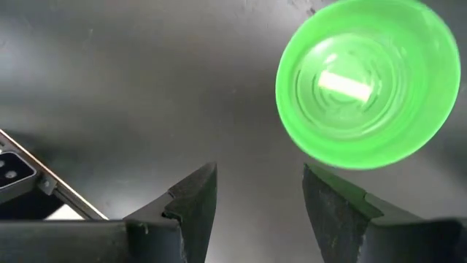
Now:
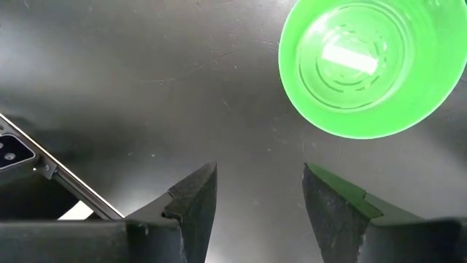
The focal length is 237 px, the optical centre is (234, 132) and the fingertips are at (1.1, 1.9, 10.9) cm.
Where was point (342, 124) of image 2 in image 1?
[333, 149]
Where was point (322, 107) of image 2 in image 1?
[313, 130]
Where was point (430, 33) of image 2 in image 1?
[422, 72]
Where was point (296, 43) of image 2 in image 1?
[295, 66]
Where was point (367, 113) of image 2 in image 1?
[357, 140]
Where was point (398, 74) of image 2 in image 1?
[391, 103]
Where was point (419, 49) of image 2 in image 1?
[411, 82]
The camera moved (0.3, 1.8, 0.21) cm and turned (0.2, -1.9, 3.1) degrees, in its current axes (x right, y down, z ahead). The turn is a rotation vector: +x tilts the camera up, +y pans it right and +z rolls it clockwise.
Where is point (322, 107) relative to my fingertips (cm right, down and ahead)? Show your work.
Same point in image 1: (313, 130)
Lens distortion: small
With the camera's turn undone = (313, 130) rotated by (-0.2, 1.9, -3.1) degrees = (322, 126)
Disparity in y = 126 - 107 = 19 px
Pixels from centre = 126 - 132 = -6 px
Depth = (focal length × move down - pixels from centre × move ahead) / disparity = (237 × 1.8 - (-6) × 0.21) / 19 = (426.6 - (-1.26)) / 19 = 427.86 / 19 = 22.5 cm
Right of the camera = (x - centre x) × depth / focal length = (322 - 234) × 22.5 / 237 = 8.4 cm
Down from the camera = (y - centre y) × depth / focal length = (107 - 132) × 22.5 / 237 = -2.4 cm
Offset = (right, down, depth) - fingertips = (8.4, -2.4, 22.5) - (1.1, 1.9, 10.9) = (7.3, -4.3, 11.6) cm
Between the fingers? no
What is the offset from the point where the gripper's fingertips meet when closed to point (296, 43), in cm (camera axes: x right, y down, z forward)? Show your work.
Same point in image 1: (295, 66)
Lens distortion: small
With the camera's turn undone = (295, 66) rotated by (-0.2, 1.9, -3.1) degrees = (300, 63)
Disparity in y = 63 - 43 = 20 px
Pixels from centre = 63 - 132 = -69 px
Depth = (focal length × move down - pixels from centre × move ahead) / disparity = (237 × 1.8 - (-69) × 0.21) / 20 = (426.6 - (-14.49)) / 20 = 441.09 / 20 = 22.1 cm
Right of the camera = (x - centre x) × depth / focal length = (296 - 234) × 22.1 / 237 = 5.8 cm
Down from the camera = (y - centre y) × depth / focal length = (43 - 132) × 22.1 / 237 = -8.3 cm
Offset = (right, down, depth) - fingertips = (5.8, -8.3, 22.1) - (1.1, 1.9, 10.9) = (4.7, -10.2, 11.2) cm
Between the fingers? no
